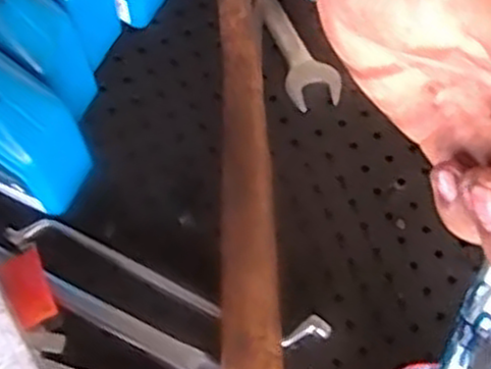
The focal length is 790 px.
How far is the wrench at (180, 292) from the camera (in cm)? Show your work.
Edges: (19, 230), (325, 340)
True size across the line of sight ≈ 18.0 cm
Apparent size = √((325 - 19)² + (340 - 230)²) = 325 px
Depth = focal length × true size / apparent size = 790 × 18.0 / 325 = 43.8 cm
